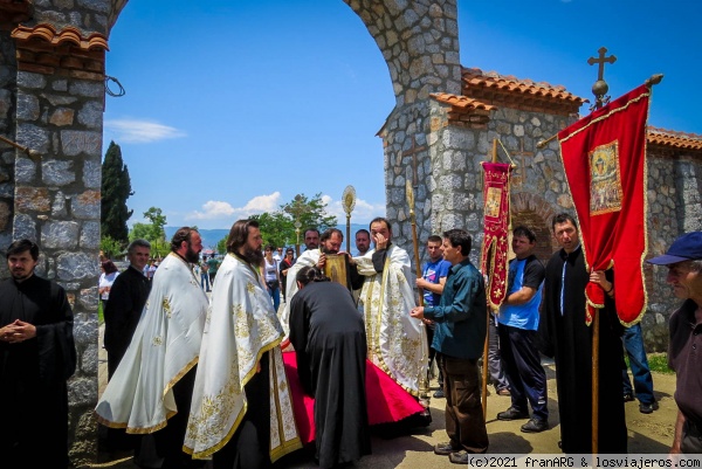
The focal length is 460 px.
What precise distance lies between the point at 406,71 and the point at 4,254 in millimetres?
5991

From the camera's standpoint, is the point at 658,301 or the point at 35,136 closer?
the point at 35,136

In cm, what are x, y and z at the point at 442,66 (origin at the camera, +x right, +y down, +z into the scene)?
(144, -264, 727)

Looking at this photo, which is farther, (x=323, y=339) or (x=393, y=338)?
(x=393, y=338)

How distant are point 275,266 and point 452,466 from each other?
8.30m

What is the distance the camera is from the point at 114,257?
29.8 meters

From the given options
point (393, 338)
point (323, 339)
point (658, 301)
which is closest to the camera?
point (323, 339)

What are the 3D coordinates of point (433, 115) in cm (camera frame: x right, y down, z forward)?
(125, -180, 701)

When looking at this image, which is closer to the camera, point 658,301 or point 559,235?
point 559,235

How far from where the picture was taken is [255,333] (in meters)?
3.58

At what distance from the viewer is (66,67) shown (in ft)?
13.9

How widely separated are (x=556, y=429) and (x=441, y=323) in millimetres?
1850

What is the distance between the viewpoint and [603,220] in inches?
126

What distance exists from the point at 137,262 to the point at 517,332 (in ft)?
13.0

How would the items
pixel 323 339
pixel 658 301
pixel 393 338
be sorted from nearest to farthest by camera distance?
pixel 323 339
pixel 393 338
pixel 658 301

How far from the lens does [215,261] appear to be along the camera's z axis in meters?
14.1

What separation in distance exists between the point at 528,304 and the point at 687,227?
8.35 meters

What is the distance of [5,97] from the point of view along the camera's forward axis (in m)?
4.39

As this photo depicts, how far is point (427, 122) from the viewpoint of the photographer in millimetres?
7125

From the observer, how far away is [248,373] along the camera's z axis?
346 centimetres

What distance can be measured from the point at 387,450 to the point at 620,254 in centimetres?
256

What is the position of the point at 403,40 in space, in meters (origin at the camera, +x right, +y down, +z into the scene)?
(0.83, -3.10, 7.41)

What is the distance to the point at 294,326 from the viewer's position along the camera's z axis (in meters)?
4.02
